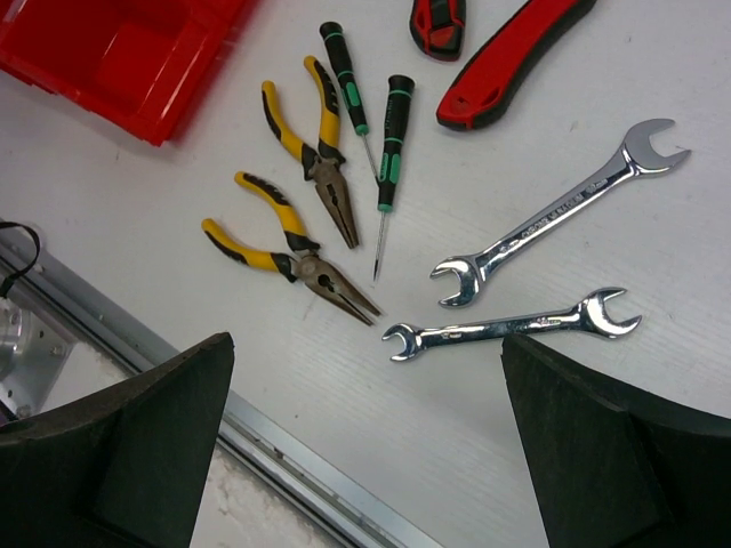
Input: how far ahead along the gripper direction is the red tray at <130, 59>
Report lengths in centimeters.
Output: 37.6 centimeters.
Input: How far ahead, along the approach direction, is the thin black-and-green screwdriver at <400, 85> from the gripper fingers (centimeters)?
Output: 23.0 centimeters.
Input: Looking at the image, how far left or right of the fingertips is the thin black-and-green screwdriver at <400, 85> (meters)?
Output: Right 0.025 meters.
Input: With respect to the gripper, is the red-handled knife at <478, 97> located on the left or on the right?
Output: Right.
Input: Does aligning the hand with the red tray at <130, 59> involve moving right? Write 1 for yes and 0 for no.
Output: 0
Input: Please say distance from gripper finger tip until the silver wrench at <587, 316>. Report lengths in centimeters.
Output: 16.5 centimeters.
